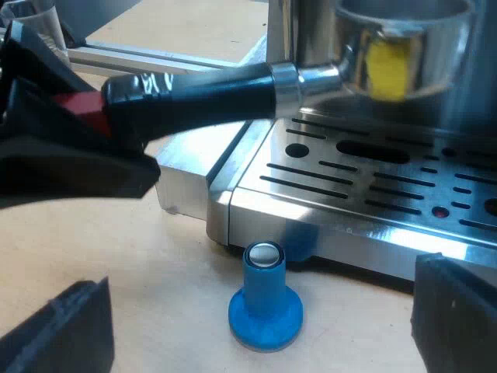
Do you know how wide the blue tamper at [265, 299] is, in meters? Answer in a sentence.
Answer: From the image, the width of the blue tamper at [265, 299] is estimated at 0.046 meters.
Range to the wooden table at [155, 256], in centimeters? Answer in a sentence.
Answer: Seen from the camera, the wooden table at [155, 256] lies at a depth of 37.4 centimeters.
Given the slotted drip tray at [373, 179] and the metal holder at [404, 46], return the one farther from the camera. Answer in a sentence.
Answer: Measured from the camera, the farther of the slotted drip tray at [373, 179] and the metal holder at [404, 46] is the slotted drip tray.
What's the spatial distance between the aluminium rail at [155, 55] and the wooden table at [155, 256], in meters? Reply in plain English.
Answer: Straight-line distance, the aluminium rail at [155, 55] to the wooden table at [155, 256]: 0.298 meters.
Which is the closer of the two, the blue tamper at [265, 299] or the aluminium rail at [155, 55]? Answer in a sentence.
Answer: Between the blue tamper at [265, 299] and the aluminium rail at [155, 55], the lens is nearest to the blue tamper.
